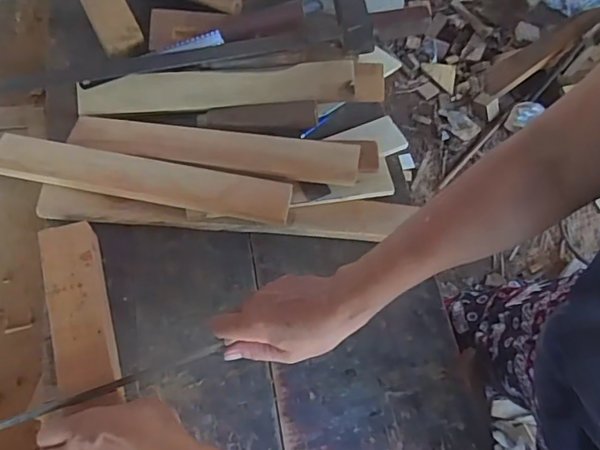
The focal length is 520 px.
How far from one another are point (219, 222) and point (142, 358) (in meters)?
0.160

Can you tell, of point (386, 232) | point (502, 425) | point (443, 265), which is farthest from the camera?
point (502, 425)

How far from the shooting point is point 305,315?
0.441m

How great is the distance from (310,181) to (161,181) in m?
0.161

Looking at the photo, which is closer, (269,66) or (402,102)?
(269,66)

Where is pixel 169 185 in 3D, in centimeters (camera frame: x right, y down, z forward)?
(-14.0, -4.3, 55.5)

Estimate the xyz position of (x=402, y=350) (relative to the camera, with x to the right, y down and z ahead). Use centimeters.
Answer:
(10.9, 13.4, 55.1)

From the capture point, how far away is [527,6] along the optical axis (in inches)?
70.56

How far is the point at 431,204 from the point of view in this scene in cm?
43.7

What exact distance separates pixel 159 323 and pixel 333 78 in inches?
13.19

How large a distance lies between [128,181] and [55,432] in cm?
25.3

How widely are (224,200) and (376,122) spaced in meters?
0.234

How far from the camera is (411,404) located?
0.526 m

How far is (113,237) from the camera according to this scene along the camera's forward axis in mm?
561

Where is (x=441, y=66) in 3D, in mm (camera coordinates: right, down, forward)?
(451, -504, 1648)

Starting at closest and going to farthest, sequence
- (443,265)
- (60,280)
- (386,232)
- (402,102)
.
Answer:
(443,265) < (60,280) < (386,232) < (402,102)

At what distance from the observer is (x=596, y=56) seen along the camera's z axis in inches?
57.93

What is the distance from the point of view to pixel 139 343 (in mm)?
519

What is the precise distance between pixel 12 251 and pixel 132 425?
338 millimetres

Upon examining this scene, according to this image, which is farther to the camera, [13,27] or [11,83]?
[13,27]

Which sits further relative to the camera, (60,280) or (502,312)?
(502,312)

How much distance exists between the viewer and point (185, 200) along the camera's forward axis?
55.1 cm

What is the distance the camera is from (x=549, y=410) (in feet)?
1.399
